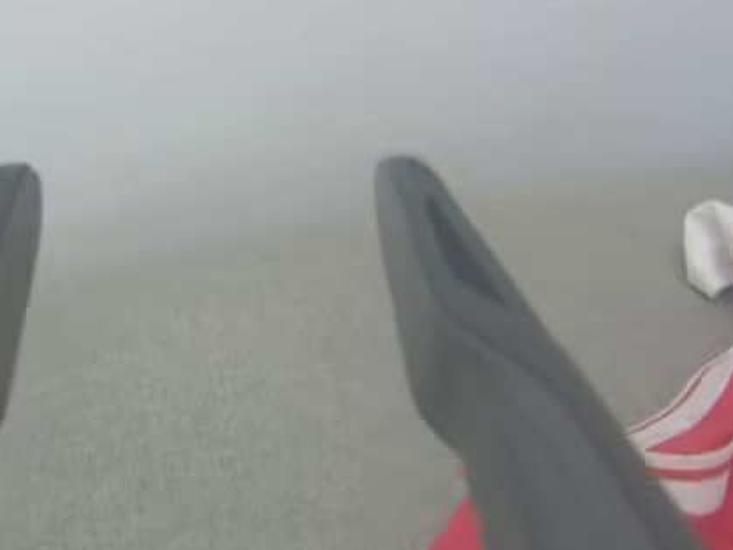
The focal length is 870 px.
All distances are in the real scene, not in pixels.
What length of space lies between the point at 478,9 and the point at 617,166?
20.0cm

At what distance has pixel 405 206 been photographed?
9.6 cm

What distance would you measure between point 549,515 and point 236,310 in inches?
14.21

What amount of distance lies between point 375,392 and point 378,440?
2.6cm

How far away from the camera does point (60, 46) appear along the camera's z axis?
0.55 m

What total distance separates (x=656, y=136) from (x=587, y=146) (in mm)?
61

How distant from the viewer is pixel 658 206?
50.3cm

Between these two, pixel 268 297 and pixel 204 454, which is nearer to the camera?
pixel 204 454

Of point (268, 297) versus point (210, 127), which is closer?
point (268, 297)

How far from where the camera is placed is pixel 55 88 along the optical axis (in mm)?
565

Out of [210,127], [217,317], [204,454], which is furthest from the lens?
[210,127]

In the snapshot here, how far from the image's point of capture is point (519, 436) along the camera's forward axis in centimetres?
7.5

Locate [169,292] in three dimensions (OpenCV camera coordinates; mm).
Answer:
(-100, 9, 433)

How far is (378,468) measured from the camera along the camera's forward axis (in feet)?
1.12

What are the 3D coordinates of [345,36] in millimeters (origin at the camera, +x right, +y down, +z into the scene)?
(-15, -170, 601)

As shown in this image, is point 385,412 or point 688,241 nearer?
point 385,412

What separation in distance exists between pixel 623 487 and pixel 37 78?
56.5 cm

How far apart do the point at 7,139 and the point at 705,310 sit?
17.59 inches

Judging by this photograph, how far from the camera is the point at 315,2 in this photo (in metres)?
0.58

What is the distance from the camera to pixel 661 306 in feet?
1.39

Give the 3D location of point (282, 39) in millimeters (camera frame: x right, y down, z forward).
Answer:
(-59, -166, 589)

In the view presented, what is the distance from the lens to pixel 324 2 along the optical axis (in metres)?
0.58

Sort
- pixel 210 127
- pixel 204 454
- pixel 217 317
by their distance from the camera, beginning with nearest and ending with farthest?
pixel 204 454 → pixel 217 317 → pixel 210 127
